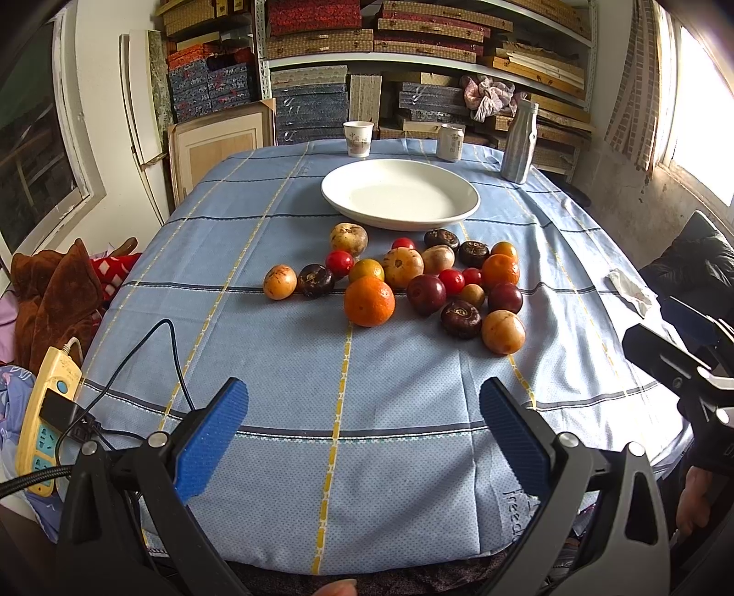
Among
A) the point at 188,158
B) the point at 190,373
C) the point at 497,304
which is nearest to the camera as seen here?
the point at 190,373

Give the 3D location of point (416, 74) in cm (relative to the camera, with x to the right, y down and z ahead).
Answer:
(27.9, -118.2, 109.0)

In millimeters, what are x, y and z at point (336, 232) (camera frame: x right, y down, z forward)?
(-31, -83, 327)

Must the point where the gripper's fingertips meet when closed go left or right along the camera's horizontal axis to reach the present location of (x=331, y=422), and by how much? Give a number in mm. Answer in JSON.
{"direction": "left", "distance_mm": 23}

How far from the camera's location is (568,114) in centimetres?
103.3

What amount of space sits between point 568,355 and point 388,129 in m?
1.463

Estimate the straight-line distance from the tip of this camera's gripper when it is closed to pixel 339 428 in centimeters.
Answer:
8.8

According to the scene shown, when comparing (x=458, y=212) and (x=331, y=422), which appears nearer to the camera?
(x=331, y=422)

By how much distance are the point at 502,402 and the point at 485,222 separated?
0.399 m

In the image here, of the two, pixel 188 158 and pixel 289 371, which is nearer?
pixel 289 371

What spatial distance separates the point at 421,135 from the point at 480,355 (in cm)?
143.3

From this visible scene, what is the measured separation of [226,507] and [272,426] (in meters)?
0.077

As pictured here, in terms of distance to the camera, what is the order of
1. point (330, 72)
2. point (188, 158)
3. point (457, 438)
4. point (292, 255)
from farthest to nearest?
point (188, 158) > point (330, 72) > point (292, 255) > point (457, 438)

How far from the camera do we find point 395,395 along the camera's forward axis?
8.42 inches

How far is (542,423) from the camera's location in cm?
7.2

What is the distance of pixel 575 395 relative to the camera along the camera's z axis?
199 mm

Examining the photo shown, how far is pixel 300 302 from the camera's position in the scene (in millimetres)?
296

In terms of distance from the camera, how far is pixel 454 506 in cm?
14.2

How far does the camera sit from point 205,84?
1.033 metres

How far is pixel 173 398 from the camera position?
209 millimetres

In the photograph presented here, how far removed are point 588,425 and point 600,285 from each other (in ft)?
0.837

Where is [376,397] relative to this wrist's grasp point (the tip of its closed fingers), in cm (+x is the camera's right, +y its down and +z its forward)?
(1.1, 4.0, 8.4)

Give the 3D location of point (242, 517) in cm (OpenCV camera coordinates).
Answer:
(-8.3, 14.9, 13.9)

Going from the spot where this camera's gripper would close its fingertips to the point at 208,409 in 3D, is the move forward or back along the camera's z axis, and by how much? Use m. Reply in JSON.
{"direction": "back", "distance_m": 0.050}

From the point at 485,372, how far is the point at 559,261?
26.1 centimetres

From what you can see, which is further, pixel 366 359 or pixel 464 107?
pixel 464 107

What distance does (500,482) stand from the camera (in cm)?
14.8
